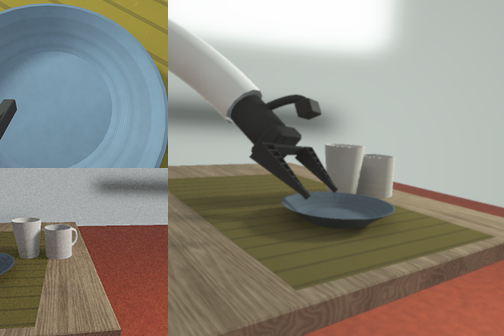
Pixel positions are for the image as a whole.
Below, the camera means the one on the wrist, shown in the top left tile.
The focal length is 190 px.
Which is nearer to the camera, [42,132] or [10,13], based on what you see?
[42,132]

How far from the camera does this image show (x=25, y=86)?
165mm

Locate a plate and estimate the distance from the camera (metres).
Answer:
(69, 90), 0.167 metres

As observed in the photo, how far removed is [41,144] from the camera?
14.7cm

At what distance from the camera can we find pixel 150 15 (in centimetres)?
21.6

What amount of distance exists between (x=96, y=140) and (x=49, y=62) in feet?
0.266

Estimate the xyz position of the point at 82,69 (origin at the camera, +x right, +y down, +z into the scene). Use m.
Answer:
(-0.002, -0.014, 0.177)

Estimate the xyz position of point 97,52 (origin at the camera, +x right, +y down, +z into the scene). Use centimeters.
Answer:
(1.2, -3.0, 18.0)

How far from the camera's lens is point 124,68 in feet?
0.559

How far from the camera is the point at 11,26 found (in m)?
0.173

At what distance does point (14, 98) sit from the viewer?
0.527ft

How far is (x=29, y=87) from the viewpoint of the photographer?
16.5 centimetres

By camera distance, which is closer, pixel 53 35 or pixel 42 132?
pixel 42 132

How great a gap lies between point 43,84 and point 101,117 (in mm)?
58

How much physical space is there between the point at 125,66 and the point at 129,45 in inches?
0.77

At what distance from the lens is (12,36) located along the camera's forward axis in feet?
0.571

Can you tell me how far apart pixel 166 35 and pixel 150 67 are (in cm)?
7.0
